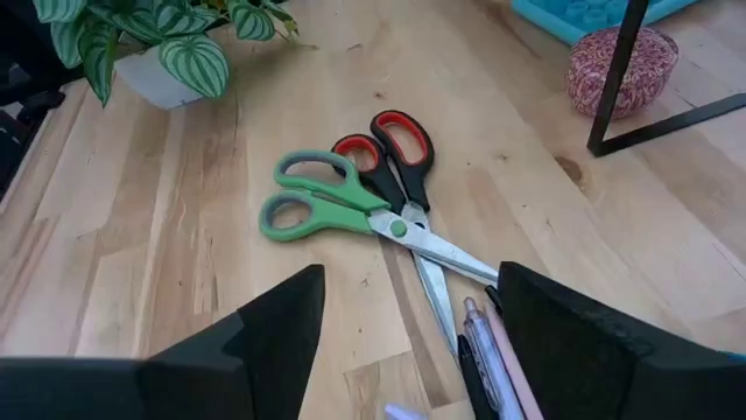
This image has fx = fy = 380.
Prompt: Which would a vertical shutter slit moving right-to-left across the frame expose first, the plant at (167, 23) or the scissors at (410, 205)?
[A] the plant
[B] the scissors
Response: [B]

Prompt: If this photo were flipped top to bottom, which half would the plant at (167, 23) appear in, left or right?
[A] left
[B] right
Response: [A]

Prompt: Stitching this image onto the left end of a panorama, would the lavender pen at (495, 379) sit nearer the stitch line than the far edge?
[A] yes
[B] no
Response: [A]

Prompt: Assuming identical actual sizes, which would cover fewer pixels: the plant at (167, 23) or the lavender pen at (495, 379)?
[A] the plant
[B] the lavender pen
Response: [A]

